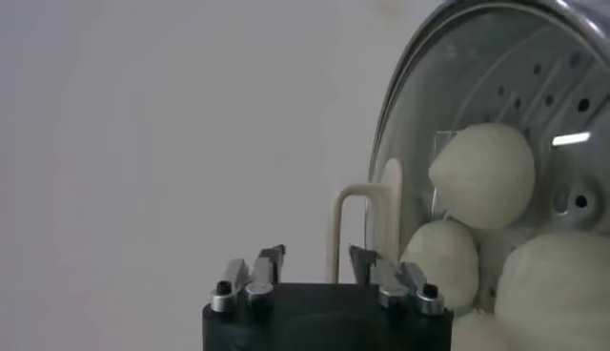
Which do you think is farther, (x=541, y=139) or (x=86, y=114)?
(x=86, y=114)

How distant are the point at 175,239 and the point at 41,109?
31.7cm

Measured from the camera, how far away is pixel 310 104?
1.783 feet

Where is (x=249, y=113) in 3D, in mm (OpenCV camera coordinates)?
(-99, -109, 544)

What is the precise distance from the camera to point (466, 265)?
10.32 inches

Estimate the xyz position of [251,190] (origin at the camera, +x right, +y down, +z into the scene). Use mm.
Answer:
(-95, 23, 539)

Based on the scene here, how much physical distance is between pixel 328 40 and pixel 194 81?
240 mm

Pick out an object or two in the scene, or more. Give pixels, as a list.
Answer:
- handle [358, 224]

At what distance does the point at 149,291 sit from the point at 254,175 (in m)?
0.262

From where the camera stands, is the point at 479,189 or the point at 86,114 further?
the point at 86,114

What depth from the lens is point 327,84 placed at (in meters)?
0.539

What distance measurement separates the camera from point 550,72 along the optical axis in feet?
0.658

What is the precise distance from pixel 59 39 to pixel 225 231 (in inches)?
17.10

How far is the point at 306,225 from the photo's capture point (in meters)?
0.537

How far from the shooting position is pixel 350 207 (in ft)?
1.797

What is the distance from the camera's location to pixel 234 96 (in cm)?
54.2

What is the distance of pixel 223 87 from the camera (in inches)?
21.27
